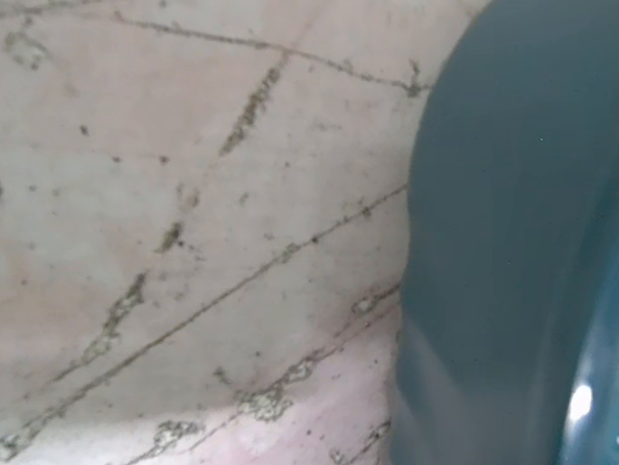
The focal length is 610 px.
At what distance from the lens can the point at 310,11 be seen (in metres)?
0.099

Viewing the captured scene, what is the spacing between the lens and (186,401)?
0.117m

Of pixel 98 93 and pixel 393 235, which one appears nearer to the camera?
pixel 98 93

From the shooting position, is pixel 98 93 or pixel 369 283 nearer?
pixel 98 93

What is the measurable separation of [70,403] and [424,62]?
0.265ft

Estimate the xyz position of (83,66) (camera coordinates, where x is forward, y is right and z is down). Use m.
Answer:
(0.094, -0.031, -0.022)

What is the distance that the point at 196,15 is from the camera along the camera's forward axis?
0.095 m

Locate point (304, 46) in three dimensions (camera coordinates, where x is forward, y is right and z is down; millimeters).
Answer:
(100, 0, -28)

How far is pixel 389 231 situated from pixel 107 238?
0.157 feet

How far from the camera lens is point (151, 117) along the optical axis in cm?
9.9

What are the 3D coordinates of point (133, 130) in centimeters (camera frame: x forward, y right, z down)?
(9.9, -2.5, -1.4)

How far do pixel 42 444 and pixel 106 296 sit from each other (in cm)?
2.7

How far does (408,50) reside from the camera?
105 mm

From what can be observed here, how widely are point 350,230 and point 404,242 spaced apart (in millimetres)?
12

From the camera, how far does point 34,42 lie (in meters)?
0.092

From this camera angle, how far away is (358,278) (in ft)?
0.385

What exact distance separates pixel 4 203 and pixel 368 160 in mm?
56

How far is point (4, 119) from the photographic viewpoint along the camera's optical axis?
94 millimetres

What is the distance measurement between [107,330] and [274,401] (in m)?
0.033

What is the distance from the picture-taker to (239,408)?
0.120 meters
